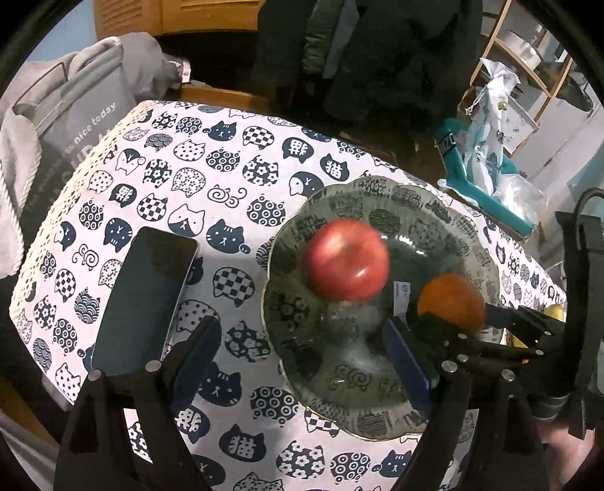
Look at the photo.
[request] Work out which of the point at (161, 344) and the point at (494, 254) is closer to the camera. Answer in a sentence.
[reply] Looking at the point at (161, 344) and the point at (494, 254), what sits nearer the lens is the point at (161, 344).
[request] What depth does the camera see the point at (139, 345) at? Answer in a sentence.
[reply] Along the camera's viewing axis, the point at (139, 345) is 0.156 metres out.
[request] Give me the depth of the point at (198, 217). Answer in a sentence.
[reply] The point at (198, 217) appears at a camera distance of 0.227 metres.
[request] Between the point at (174, 337) and the point at (369, 91), how much farther out is the latter? Answer in a sentence.
[reply] The additional distance from the camera to the point at (369, 91), beyond the point at (174, 337), is 0.179 metres.
[request] Range to the point at (224, 132)? Tell me briefly.
[reply] The depth of the point at (224, 132) is 0.260 metres.
